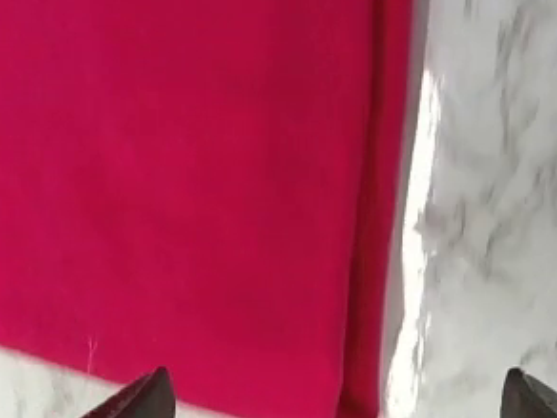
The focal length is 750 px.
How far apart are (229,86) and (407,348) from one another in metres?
0.088

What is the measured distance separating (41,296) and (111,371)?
3.4 cm

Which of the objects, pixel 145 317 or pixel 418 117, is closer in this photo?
pixel 418 117

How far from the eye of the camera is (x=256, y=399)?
0.754 ft

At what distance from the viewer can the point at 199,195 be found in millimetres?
219

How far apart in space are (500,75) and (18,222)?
0.527 feet

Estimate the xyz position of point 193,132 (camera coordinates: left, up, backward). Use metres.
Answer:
(0.023, 0.021, -0.216)

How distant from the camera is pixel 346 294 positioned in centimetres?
20.8

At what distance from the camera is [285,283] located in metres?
0.216

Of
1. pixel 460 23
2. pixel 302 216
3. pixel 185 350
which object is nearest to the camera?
pixel 460 23

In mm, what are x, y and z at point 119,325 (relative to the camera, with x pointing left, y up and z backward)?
(50, -37, -238)

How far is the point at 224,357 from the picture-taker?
0.754ft

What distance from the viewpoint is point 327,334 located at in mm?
214

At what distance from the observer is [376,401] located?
0.710 feet

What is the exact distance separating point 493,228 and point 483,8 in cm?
5.4

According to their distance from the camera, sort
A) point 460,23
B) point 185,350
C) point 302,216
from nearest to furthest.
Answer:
point 460,23, point 302,216, point 185,350

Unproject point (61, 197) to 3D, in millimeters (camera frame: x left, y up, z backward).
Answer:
(67, 3, -241)

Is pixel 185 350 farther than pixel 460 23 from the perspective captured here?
Yes

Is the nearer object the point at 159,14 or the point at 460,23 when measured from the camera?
the point at 460,23

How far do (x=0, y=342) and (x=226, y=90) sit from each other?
4.95 inches

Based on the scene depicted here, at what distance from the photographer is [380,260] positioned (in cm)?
20.4

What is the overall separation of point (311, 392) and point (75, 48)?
0.123m

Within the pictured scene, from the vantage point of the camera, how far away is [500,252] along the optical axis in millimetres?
189
